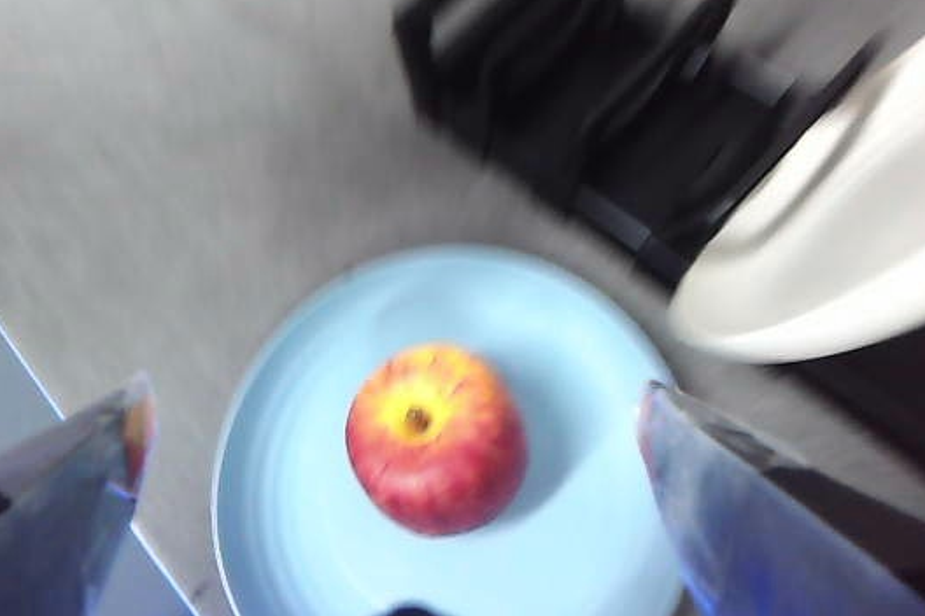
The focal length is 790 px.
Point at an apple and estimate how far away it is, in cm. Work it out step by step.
Position in the image: (435, 438)
Opposite edges: (394, 357), (478, 526)
Span in the image = sqrt((478 - 394)^2 + (526 - 357)^2) = 189 px
Physical span ≈ 7.0 cm
Depth = focal length * physical span / span in the image = 790 * 7.0 / 189 = 29.3 cm
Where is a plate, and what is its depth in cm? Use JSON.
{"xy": [580, 569], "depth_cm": 32.3}
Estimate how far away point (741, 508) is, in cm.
10.2
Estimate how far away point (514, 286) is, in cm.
36.9
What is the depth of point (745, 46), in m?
0.42
